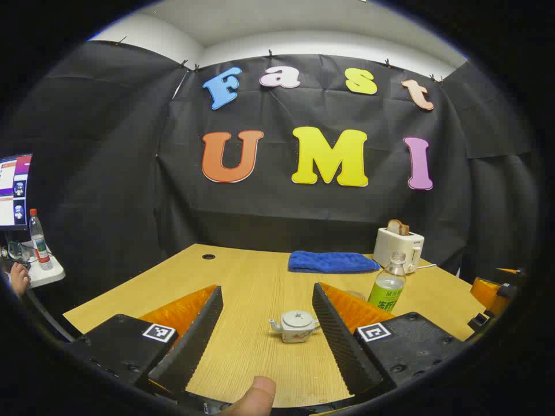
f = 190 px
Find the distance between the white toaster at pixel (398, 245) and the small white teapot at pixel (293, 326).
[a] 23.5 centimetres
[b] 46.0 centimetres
b
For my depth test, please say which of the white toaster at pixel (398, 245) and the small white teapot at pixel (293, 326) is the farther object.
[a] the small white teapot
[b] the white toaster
b
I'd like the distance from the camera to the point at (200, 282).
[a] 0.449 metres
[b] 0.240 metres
a
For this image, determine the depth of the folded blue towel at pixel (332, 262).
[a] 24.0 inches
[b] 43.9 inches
a
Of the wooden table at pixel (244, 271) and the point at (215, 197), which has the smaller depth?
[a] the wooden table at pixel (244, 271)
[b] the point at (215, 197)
a
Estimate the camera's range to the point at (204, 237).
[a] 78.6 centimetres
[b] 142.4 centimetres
a
